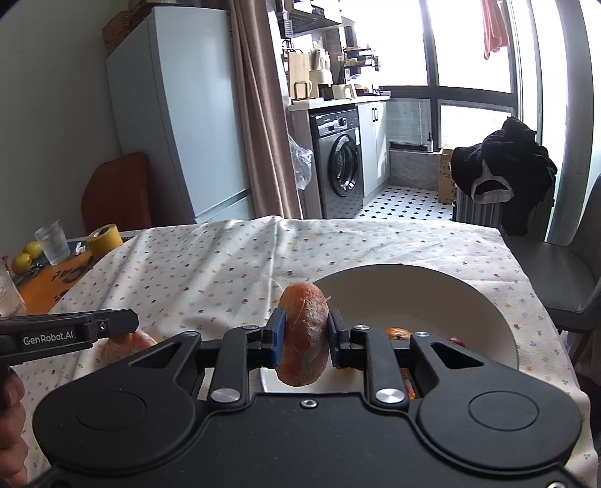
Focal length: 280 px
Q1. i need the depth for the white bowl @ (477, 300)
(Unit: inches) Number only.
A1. 8.8

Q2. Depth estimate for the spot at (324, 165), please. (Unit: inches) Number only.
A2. 65.4

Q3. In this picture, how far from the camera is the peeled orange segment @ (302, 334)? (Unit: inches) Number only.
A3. 4.7

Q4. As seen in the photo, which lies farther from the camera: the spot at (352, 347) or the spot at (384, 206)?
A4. spot at (384, 206)

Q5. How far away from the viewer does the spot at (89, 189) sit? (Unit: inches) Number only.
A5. 39.6

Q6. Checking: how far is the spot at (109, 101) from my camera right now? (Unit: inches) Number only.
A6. 38.7

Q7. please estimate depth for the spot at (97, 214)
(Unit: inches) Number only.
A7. 39.1

